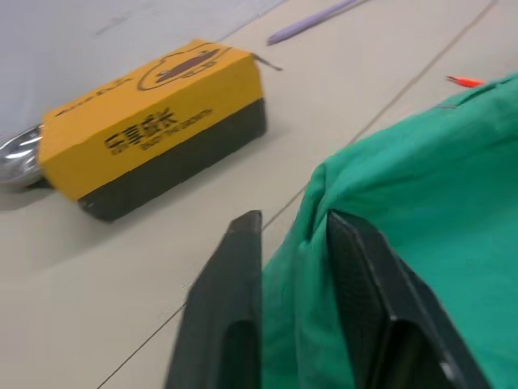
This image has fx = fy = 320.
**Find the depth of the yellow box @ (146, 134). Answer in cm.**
Close to 27.5 cm.

